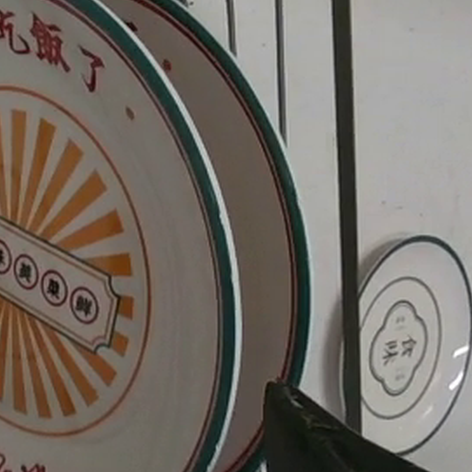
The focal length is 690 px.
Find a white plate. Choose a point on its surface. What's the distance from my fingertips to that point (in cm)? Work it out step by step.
Where the fingertips would meet: at (120, 397), depth ≈ 14.9 cm
White plate: at (415, 296), depth ≈ 56.5 cm
Forward = object depth - fingertip depth = 56.5 - 14.9 = 41.6 cm
Right of the fingertips ≈ 22.9 cm
Down from the fingertips ≈ -3.6 cm
Total distance = sqrt(forward^2 + right^2 + down^2) = sqrt(41.6^2 + 22.9^2 + (-3.6)^2) = 47.6 cm
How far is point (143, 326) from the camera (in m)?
0.203
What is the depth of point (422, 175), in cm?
55.4
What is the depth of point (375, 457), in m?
0.098
